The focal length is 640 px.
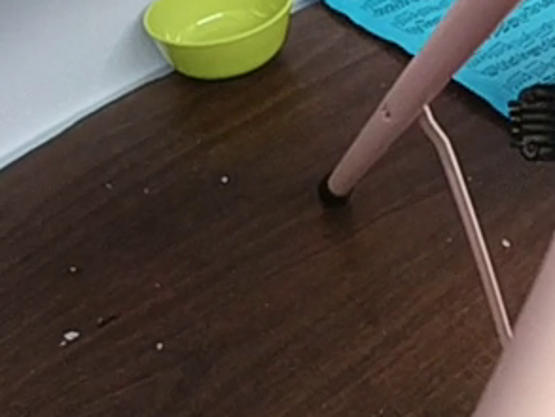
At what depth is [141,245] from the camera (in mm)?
381

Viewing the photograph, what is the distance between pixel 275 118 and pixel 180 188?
86 mm

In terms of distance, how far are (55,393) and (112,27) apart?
0.293 m

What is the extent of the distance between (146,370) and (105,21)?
28.7cm

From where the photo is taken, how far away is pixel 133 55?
1.669 feet

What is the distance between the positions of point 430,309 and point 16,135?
343 mm

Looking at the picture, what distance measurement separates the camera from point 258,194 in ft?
1.302

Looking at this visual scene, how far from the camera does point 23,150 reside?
0.463 meters

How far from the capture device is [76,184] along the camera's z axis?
1.402ft

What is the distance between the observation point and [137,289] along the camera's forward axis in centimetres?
36.0

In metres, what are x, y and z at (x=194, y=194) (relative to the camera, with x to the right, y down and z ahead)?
(-0.053, -0.009, 0.404)

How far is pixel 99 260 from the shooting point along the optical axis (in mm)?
378

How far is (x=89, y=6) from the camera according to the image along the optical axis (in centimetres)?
46.3

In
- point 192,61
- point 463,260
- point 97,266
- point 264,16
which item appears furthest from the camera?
point 264,16

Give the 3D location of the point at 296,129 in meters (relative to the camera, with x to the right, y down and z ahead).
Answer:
(0.013, -0.054, 0.433)

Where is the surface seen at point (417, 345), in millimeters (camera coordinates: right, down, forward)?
(71, 69, 312)

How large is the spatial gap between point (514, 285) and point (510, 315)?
0.80 inches

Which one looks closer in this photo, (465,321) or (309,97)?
(465,321)

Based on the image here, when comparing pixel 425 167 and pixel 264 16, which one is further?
pixel 264 16

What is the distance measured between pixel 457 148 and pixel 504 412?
1.140ft

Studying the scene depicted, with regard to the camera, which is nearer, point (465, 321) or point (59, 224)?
point (465, 321)

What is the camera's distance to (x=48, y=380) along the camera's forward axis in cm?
32.6

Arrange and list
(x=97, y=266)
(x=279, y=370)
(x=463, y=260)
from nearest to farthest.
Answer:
(x=279, y=370) → (x=463, y=260) → (x=97, y=266)
